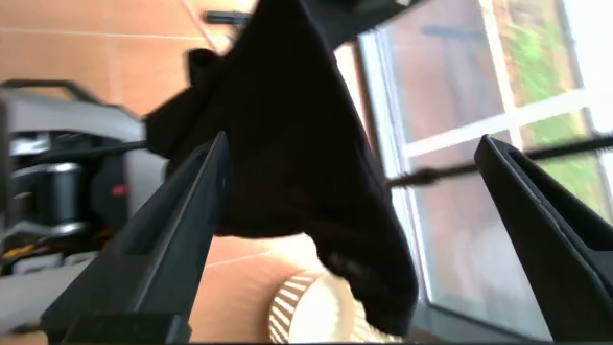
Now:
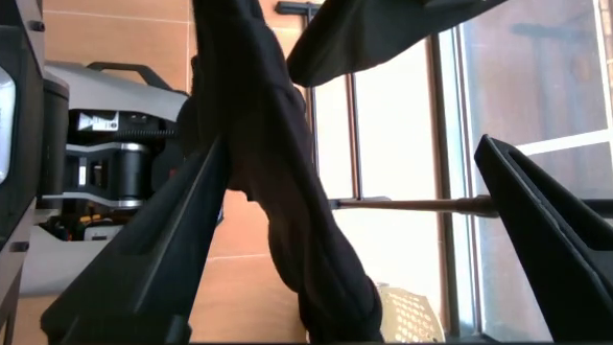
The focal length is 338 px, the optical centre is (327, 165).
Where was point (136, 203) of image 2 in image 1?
[76, 226]
